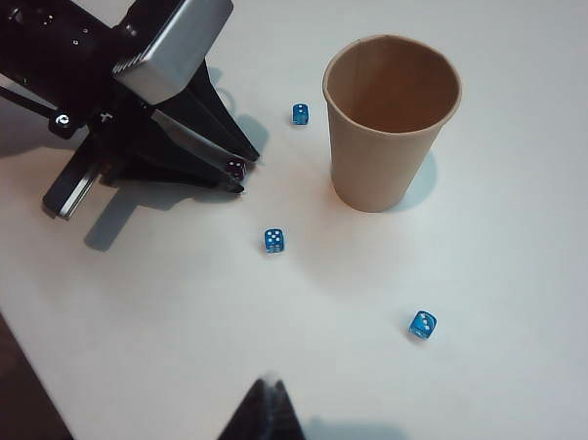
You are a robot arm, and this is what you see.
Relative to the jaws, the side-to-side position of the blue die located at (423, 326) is 71 millimetres right.
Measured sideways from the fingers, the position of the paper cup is 57 millimetres right.
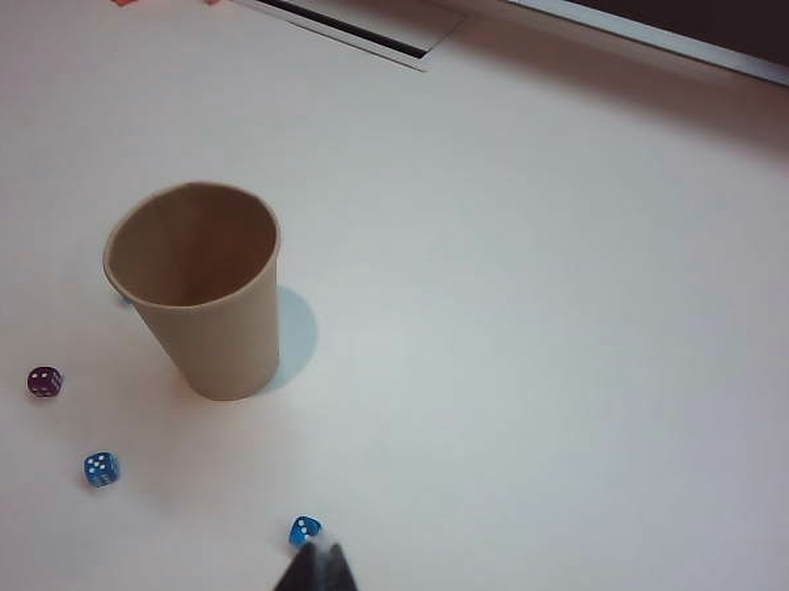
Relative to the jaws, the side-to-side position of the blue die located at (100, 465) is 124 millimetres left.
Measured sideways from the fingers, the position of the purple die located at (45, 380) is 166 millimetres left.
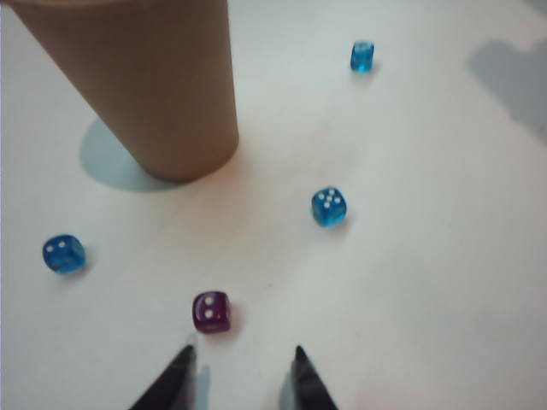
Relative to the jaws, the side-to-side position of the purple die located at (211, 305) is 16 millimetres left.
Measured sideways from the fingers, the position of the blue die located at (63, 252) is 78 millimetres left.
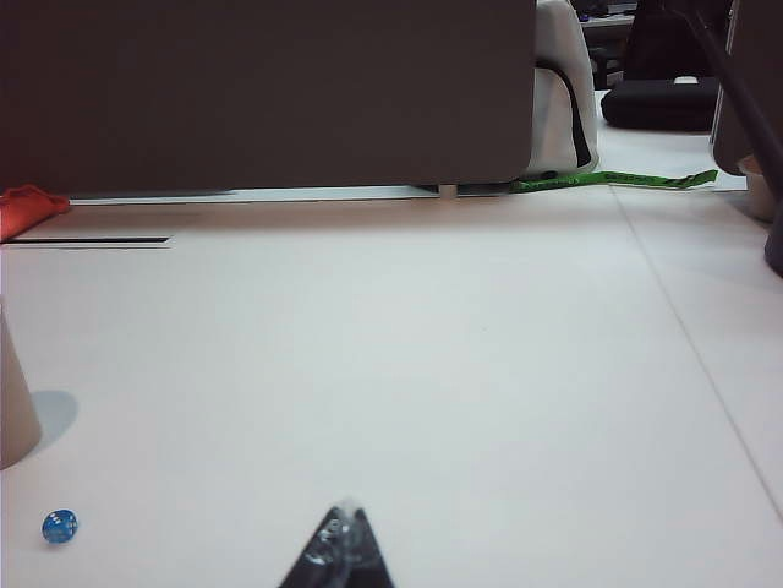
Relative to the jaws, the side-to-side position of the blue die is 164 millimetres left.
